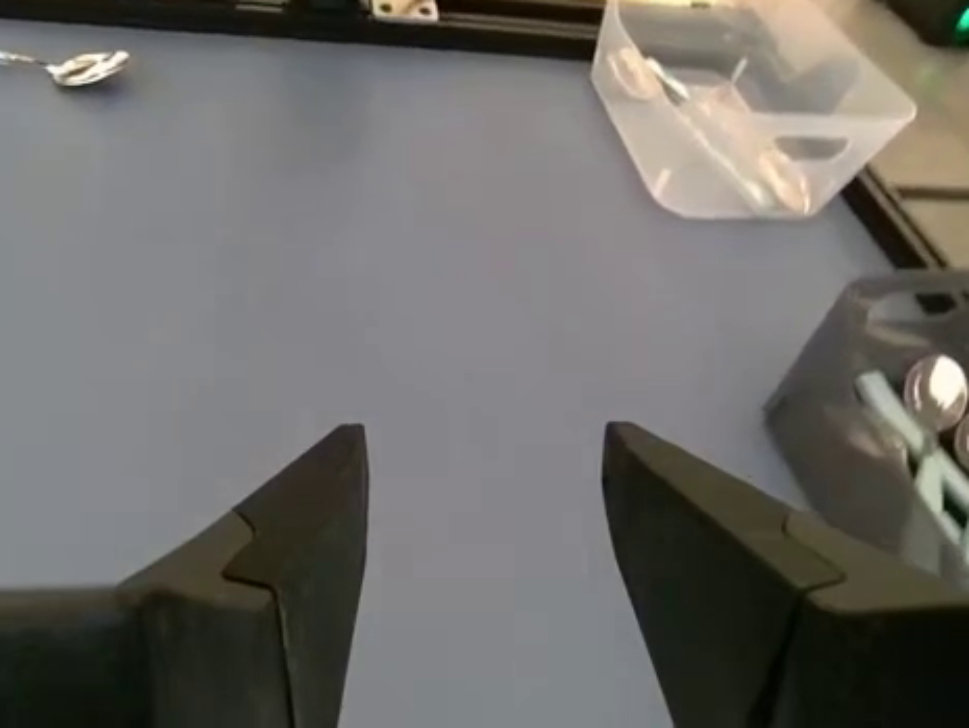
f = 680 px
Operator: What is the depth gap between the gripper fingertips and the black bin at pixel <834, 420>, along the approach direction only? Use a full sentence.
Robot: Moving straight along its axis, the tool tip reaches the level of the black bin at pixel <834, 420> after 181mm.
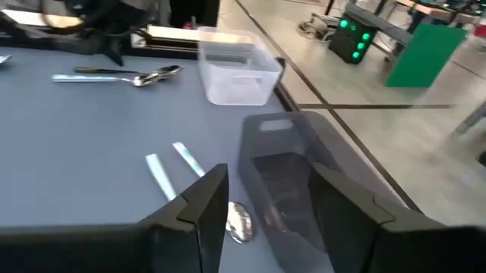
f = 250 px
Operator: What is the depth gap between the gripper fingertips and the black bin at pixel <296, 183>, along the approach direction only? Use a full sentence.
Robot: Moving straight along its axis, the tool tip reaches the level of the black bin at pixel <296, 183> after 231mm.
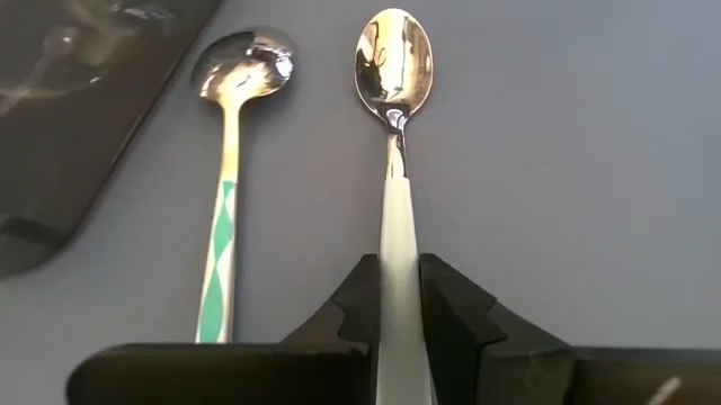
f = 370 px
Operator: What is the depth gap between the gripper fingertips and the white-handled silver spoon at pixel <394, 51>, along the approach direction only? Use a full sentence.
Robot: Moving straight along its axis, the tool tip reaches the level of the white-handled silver spoon at pixel <394, 51> after 29mm.
